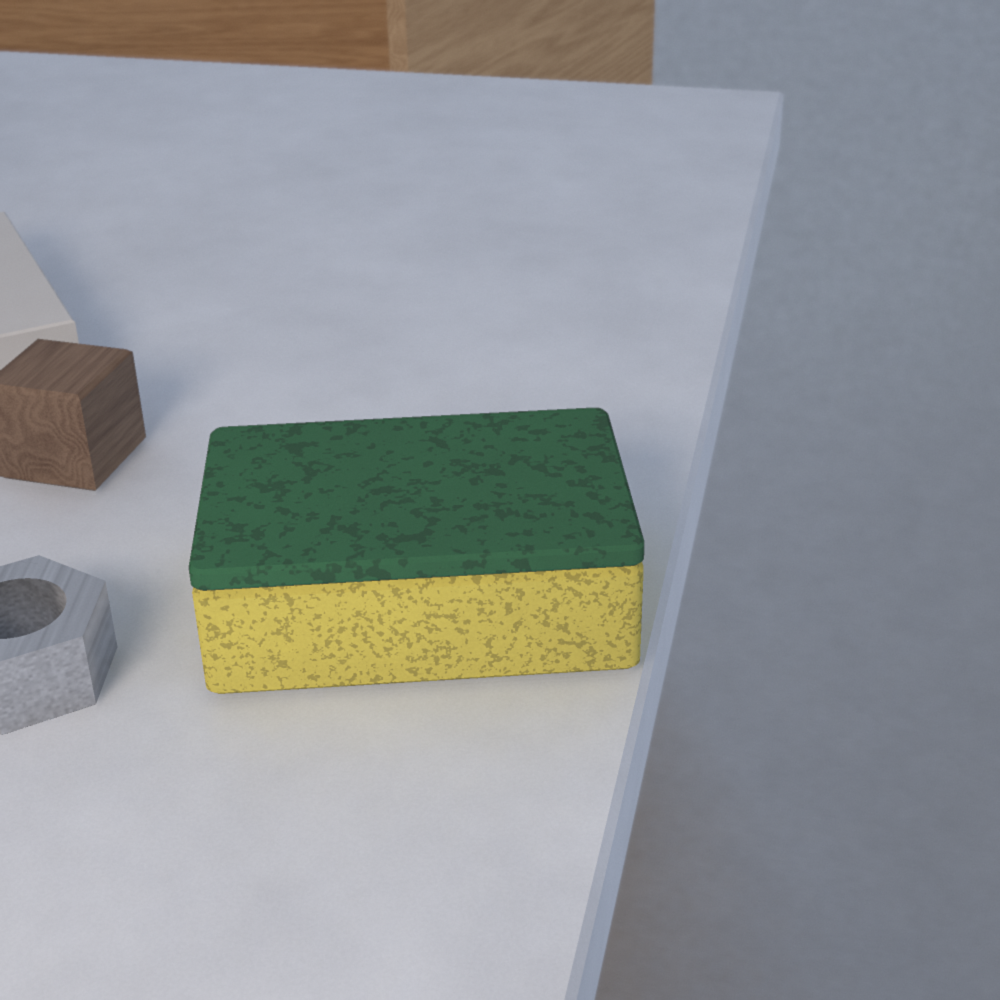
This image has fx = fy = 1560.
Q: how far away is the surface at [724, 71] from the surface at [429, 585]
1) 173 centimeters
2) 363 centimeters
A: 2) 363 centimeters
Q: What's the range from the camera to the surface at [37, 251]?
1) 348 centimeters
2) 108 centimeters
3) 60 centimeters
4) 194 centimeters
A: 3) 60 centimeters
Q: Judging from the image, how far is the cube at [68, 413] from the sponge at [415, 551]?
1) 14 centimeters
2) 28 centimeters
A: 1) 14 centimeters
Q: between the sponge at [415, 551] and the cube at [68, 413] which is further from camera
1) the cube
2) the sponge
A: 1) the cube
Q: Find the distance between the surface at [724, 71] and the camera.
1) 379 centimeters
2) 717 centimeters
A: 1) 379 centimeters
Q: Relative to the camera, is the surface at [399, 453] nearer than the surface at [862, 525]?
1) No
2) Yes
A: 2) Yes
Q: What distance separates the surface at [429, 585] from the camera?
1) 36 centimeters
2) 103 centimeters
3) 61 centimeters
A: 1) 36 centimeters
